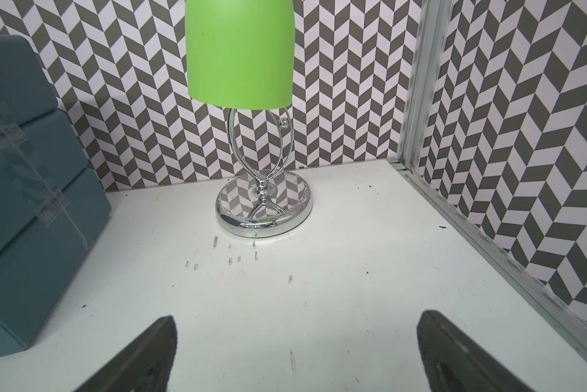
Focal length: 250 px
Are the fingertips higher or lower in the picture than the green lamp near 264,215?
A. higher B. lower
B

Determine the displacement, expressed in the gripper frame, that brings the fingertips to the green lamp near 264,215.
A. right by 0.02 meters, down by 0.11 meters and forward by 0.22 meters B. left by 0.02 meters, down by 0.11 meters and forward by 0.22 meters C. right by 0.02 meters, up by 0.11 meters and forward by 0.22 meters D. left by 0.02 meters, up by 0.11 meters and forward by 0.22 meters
B

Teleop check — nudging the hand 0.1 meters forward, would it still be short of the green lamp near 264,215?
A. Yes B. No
A

